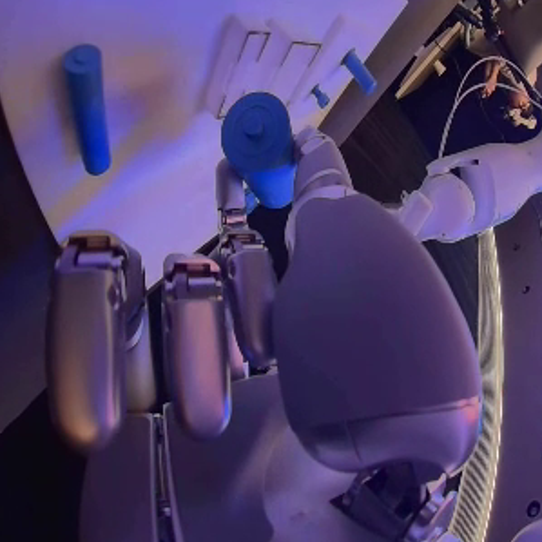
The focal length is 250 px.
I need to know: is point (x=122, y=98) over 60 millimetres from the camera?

yes

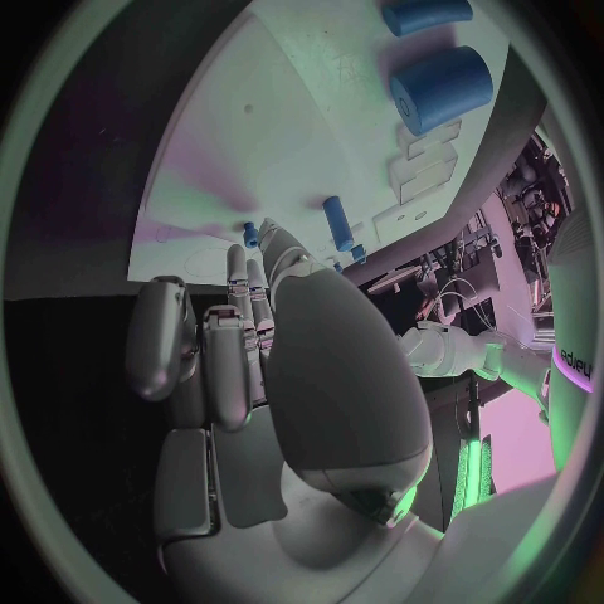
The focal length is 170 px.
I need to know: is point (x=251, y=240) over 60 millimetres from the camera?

yes

